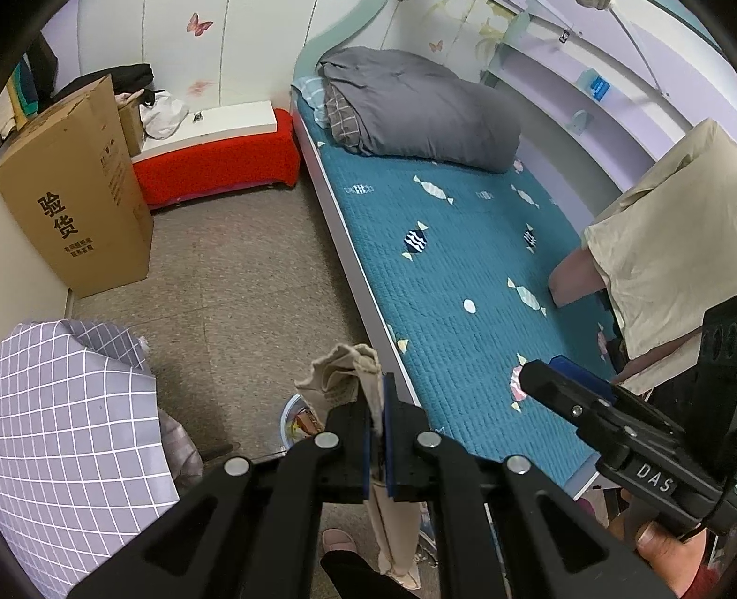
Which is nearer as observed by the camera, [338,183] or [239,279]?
[338,183]

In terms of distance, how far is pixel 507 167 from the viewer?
3.878ft

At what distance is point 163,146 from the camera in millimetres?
866

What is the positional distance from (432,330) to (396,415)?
625mm

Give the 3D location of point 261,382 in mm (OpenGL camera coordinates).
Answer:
(-378, -291, -935)

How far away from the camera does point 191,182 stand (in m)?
1.06

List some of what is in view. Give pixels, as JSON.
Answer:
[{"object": "beige cloth", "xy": [345, 379]}, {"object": "checked fabric", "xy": [66, 419]}, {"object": "bin", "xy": [296, 419]}]

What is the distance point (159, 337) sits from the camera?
2.942ft

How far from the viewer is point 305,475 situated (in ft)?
0.20

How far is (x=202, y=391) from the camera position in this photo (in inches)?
33.80

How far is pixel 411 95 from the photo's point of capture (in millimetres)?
871

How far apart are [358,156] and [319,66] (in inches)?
24.70

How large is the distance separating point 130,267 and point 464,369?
4.251ft

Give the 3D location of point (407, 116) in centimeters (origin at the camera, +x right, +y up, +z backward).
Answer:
(13.7, 65.8, -87.5)

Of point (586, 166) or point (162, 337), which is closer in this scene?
point (162, 337)

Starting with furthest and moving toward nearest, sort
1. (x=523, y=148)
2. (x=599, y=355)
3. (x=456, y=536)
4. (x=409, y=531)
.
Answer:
(x=523, y=148), (x=599, y=355), (x=409, y=531), (x=456, y=536)

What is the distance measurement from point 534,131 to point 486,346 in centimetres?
138.2

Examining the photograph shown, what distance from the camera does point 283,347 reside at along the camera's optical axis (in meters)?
1.02
